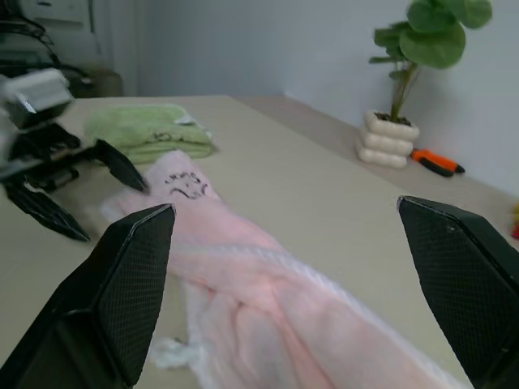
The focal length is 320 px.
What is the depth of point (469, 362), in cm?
6.8
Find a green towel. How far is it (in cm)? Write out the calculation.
Location: (143, 131)
Edge pixels: (85, 134), (209, 134)
Apparent size = 209 − 85 = 124 px
Real size ≈ 17.0 cm
Distance from the camera = focal length × real size / apparent size = 320 × 17.0 / 124 = 43.9 cm
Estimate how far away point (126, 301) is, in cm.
6.6
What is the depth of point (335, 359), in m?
0.220
